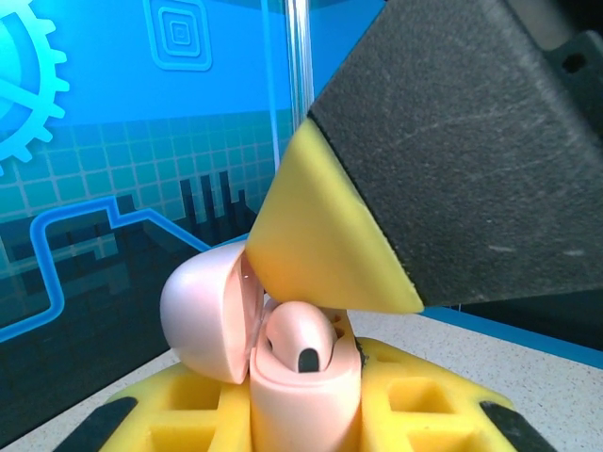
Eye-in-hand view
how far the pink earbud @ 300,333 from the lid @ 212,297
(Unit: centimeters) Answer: Looks like 1.6 cm.
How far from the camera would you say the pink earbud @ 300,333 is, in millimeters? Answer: 64 mm or so.
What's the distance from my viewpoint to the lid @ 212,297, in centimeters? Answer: That's 6.3 cm.
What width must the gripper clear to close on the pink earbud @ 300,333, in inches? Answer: The pink earbud @ 300,333: about 0.6 in.
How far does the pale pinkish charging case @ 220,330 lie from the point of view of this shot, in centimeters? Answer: The pale pinkish charging case @ 220,330 sits about 6.1 cm away.
